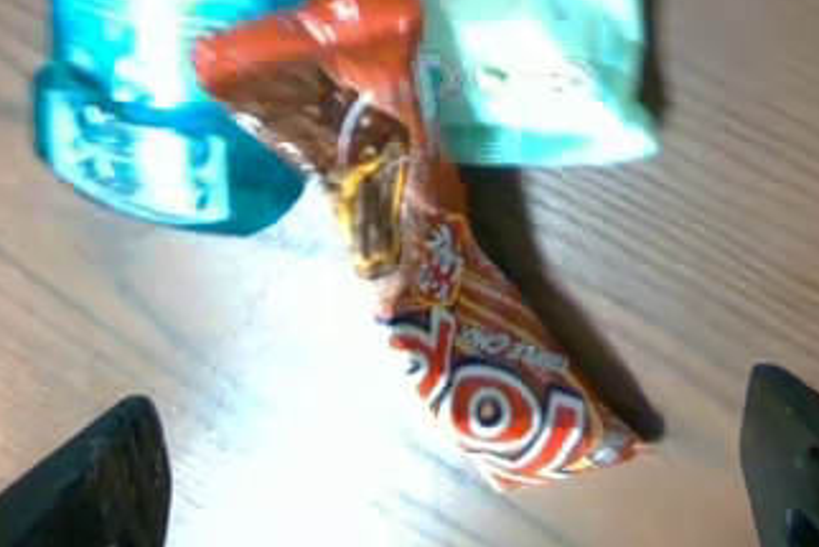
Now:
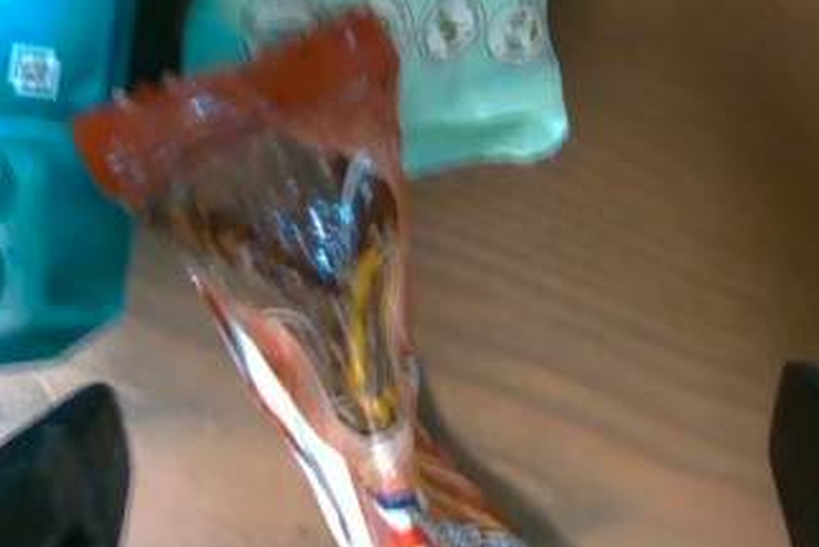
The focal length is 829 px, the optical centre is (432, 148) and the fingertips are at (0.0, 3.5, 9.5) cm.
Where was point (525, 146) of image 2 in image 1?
[602, 159]
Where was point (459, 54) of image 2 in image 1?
[510, 90]
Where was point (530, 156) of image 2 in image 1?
[605, 163]
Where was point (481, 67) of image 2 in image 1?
[532, 102]
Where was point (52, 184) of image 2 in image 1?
[227, 150]
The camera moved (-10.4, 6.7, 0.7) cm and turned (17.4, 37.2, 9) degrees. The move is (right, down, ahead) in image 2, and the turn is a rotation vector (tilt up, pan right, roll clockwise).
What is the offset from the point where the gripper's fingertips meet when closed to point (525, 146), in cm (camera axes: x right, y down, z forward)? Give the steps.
Match in image 1: (602, 159)
Lens distortion: small
With the camera's turn undone = (602, 159) rotated by (-17.4, -37.2, -9) degrees = (49, 458)
Shift in x = 49 - 525 = -476 px
Pixels from centre = 49 - 432 = -383 px
Depth = (focal length * move right - pixels from centre * move ahead) / shift = (829 * (-10.4) - (-383) * 0.7) / (-476) = (-8621.6 - (-268.1)) / (-476) = -8353.5 / (-476) = 17.5 cm
Right of the camera = (x - centre x) * depth / focal length = (525 - 432) * 17.5 / 829 = 2.0 cm
Down from the camera = (y - centre y) * depth / focal length = (146 - 148) * 17.5 / 829 = 0.0 cm
From the fingertips = (right, down, depth) - fingertips = (2.0, 0.0, 17.5) - (0.0, 3.5, 9.5) = (2.0, -3.5, 8.0) cm
If I closed now, would that point be between the fingertips? no
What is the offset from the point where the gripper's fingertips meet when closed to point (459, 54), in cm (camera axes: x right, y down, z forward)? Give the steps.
Match in image 1: (510, 90)
Lens distortion: small
With the camera's turn undone = (510, 90) rotated by (-17.4, -37.2, -9) degrees = (-81, 403)
Shift in x = -81 - 459 = -540 px
Pixels from centre = -81 - 432 = -513 px
Depth = (focal length * move right - pixels from centre * move ahead) / shift = (829 * (-10.4) - (-513) * 0.7) / (-540) = (-8621.6 - (-359.1)) / (-540) = -8262.5 / (-540) = 15.3 cm
Right of the camera = (x - centre x) * depth / focal length = (459 - 432) * 15.3 / 829 = 0.5 cm
Down from the camera = (y - centre y) * depth / focal length = (54 - 148) * 15.3 / 829 = -1.7 cm
From the fingertips = (right, down, depth) - fingertips = (0.5, -1.7, 15.3) - (0.0, 3.5, 9.5) = (0.5, -5.2, 5.8) cm
If I closed now, would that point be between the fingertips? no
